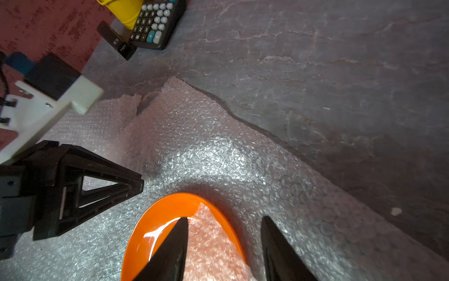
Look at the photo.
- the orange plate at [178, 205] approach depth from the gripper tips: 7.0 centimeters
- fingers to the bubble wrap at [194, 151] forward along the gripper's axis: 12.2 centimeters
- L/R offset from the fingertips to the bubble wrap at [194, 151]: left: 3.9 centimeters
